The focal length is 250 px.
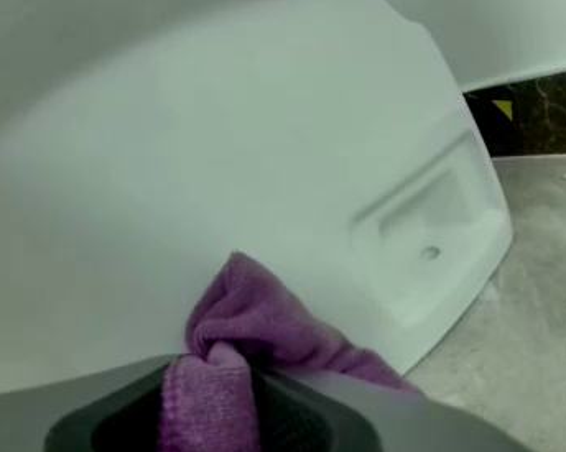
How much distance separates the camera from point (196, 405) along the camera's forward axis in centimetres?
6.5

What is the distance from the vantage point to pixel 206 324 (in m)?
0.096

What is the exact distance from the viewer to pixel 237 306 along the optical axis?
0.103 m

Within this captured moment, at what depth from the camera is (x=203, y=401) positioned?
67 millimetres

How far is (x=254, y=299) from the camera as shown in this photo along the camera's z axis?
0.104 m

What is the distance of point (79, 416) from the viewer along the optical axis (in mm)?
39

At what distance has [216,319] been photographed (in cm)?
9.8

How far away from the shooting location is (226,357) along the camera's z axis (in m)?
0.088

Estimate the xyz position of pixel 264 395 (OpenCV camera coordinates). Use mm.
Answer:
(-4, 64, 83)

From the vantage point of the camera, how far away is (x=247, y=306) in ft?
0.338
